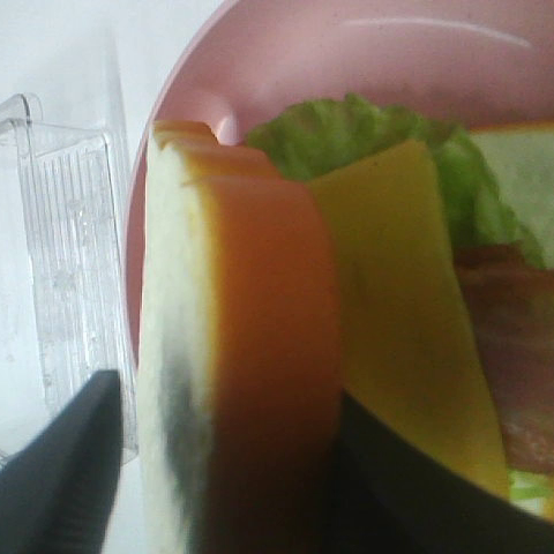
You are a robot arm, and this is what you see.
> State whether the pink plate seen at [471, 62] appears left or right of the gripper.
From what I can see, right.
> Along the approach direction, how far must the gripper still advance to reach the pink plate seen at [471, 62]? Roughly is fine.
The pink plate seen at [471, 62]: 5 centimeters.
